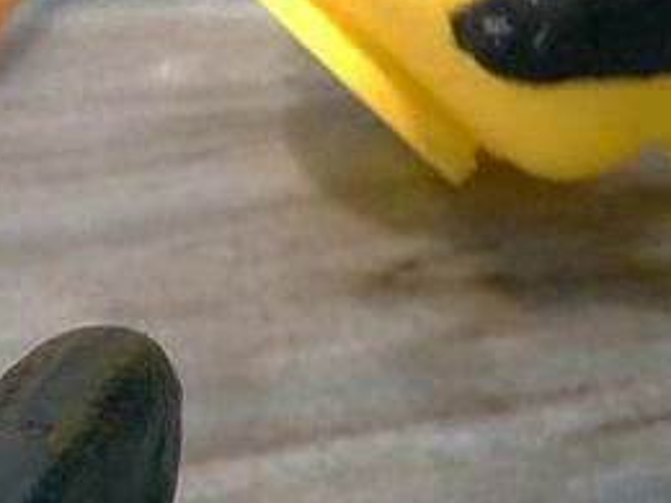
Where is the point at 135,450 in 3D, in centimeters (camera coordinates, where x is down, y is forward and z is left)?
(1.7, 8.8, 1.6)

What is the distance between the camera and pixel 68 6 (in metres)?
0.28

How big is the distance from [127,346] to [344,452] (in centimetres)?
7.6

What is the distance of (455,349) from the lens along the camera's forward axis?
0.596 ft

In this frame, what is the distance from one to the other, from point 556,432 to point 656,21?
6.6 centimetres

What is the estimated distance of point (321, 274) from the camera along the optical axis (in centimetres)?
19.6

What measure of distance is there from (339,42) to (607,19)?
6.0 centimetres

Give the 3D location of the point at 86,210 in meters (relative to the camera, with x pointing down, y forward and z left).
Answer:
(-0.008, 0.210, 0.048)

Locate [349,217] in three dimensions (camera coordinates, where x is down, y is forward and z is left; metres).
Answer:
(-0.006, 0.210, -0.003)

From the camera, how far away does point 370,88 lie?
0.639ft

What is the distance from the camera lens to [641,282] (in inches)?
7.73

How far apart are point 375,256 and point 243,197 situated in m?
0.03

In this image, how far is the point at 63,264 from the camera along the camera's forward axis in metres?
0.20

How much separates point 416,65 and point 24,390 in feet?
0.37

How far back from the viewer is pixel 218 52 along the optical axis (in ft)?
0.85

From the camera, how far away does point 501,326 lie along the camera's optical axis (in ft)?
0.61

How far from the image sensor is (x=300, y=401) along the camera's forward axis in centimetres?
17.2

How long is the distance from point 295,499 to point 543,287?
6.7 centimetres
